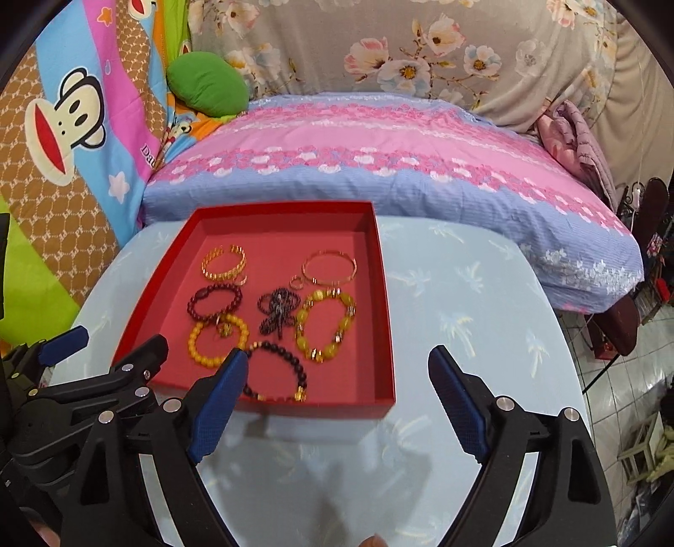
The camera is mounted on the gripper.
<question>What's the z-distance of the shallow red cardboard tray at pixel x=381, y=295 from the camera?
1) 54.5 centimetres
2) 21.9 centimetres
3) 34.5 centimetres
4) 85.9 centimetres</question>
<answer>2)</answer>
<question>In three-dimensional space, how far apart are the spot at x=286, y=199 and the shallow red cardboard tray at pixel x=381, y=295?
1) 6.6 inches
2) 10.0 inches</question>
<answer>2)</answer>
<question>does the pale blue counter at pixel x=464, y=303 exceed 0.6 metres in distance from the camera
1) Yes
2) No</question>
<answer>2)</answer>
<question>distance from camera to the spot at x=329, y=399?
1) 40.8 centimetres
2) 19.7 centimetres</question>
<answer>2)</answer>
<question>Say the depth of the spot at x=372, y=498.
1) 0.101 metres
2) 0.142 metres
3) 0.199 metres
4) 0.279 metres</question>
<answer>2)</answer>
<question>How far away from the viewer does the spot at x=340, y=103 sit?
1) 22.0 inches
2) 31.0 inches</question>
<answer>2)</answer>
